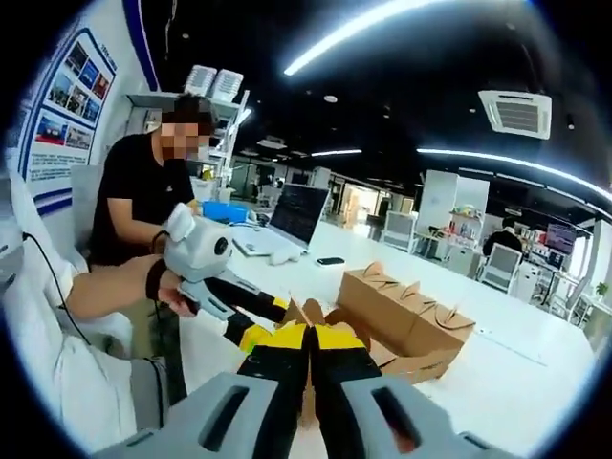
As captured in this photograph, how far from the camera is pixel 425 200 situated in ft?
15.28

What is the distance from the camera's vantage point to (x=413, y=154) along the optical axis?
4.12 metres

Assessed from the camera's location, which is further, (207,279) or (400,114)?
(400,114)

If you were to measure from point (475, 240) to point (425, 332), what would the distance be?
3.67 metres

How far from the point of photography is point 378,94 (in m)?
2.32

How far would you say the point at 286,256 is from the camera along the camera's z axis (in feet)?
2.08

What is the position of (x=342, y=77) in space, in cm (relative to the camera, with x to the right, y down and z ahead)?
(45.5, -209.6, 215.9)

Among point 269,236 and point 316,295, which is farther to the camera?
point 269,236

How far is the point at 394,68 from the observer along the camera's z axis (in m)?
1.63

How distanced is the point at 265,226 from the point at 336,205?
452.1cm

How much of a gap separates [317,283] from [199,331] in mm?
336

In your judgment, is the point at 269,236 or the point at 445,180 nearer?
the point at 269,236

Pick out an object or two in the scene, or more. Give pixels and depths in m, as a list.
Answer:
- phone (330, 260): 0.705 m
- laptop (296, 212): 0.855 m
- black shirt (143, 197): 0.562 m

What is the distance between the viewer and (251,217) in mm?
1270

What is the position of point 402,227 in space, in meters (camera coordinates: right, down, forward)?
(1.286, -0.049, 2.604)

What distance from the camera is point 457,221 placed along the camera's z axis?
9.972ft

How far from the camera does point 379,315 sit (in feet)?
1.11

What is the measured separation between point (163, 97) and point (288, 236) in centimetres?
200.4
